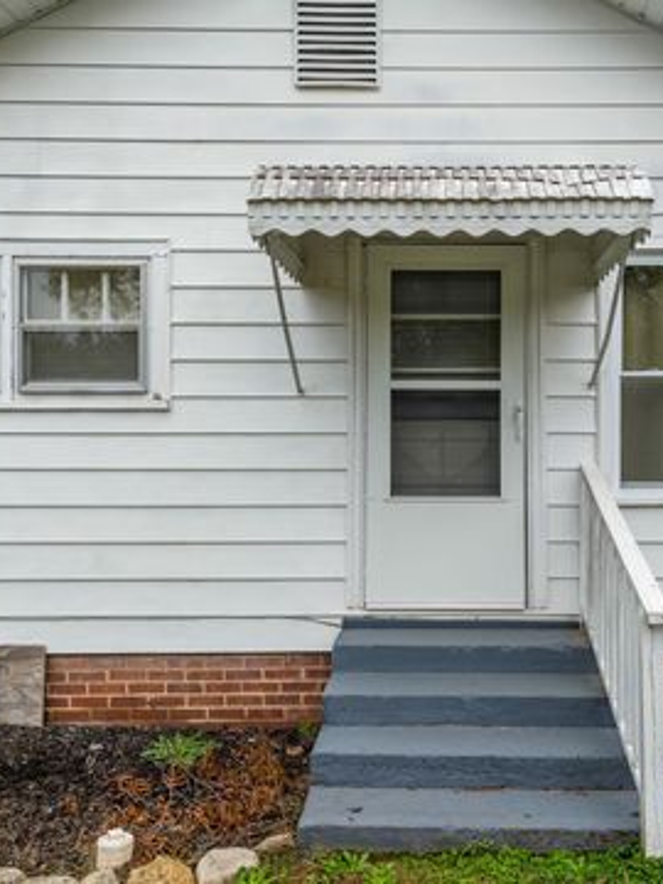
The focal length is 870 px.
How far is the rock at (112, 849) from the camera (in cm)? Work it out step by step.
Edge pixels: (115, 828), (114, 869)
Real size: about 17.0 cm
Size in the image = sqrt((115 - 114)^2 + (869 - 828)^2) = 41 px
Distance = focal length * real size / size in the image = 870 * 17.0 / 41 = 360.7 cm
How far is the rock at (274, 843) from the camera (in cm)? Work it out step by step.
Edge pixels: (253, 848), (294, 838)
Real size: about 17.5 cm
Size in the image = sqrt((294 - 253)^2 + (848 - 838)^2) = 42 px
Distance = focal length * real size / size in the image = 870 * 17.5 / 42 = 362.5 cm
